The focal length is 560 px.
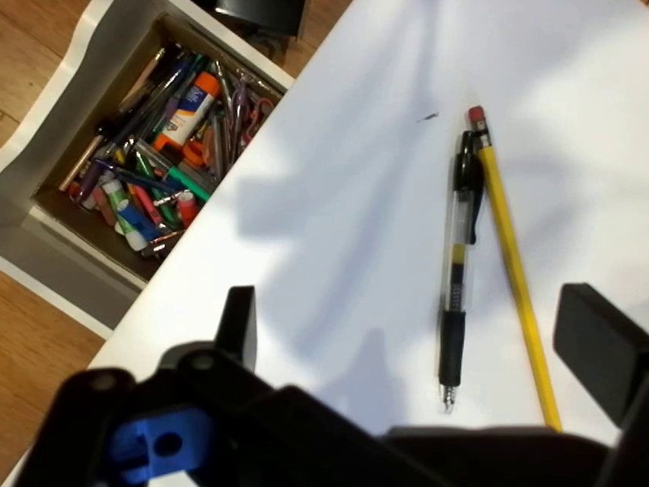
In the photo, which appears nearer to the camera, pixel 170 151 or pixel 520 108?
pixel 520 108

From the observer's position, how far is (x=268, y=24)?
2.876ft

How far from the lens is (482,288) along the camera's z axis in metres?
0.294

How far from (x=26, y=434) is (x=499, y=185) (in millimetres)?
1078

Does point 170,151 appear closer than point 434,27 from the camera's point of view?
No

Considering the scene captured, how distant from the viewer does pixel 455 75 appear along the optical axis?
11.05 inches

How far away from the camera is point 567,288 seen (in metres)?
0.157

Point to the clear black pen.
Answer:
(455,277)

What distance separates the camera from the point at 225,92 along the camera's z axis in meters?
0.604

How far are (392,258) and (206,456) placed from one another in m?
0.185

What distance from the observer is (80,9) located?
3.156 feet

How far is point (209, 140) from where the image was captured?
0.603 m

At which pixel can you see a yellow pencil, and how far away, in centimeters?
(514, 269), 29.0 centimeters

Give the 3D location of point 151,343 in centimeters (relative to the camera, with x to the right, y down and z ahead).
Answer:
(-8.8, 5.1, 28.1)

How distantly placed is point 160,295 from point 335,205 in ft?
0.327

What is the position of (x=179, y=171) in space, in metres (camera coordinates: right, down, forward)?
(-0.159, -0.078, 0.603)

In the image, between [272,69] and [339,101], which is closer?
[339,101]

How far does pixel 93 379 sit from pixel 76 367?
104.8 centimetres

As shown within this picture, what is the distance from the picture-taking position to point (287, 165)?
279 mm
